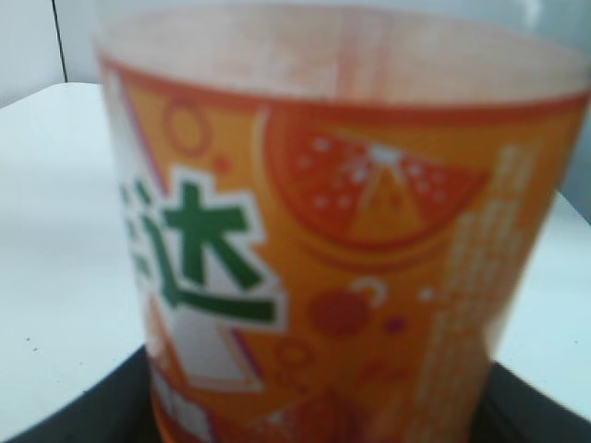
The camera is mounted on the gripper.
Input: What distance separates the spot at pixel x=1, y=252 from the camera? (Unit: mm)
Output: 263
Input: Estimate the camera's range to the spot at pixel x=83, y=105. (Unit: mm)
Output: 518
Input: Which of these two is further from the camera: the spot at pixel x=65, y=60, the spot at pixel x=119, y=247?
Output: spot at pixel x=65, y=60
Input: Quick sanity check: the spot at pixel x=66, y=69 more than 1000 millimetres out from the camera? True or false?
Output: false
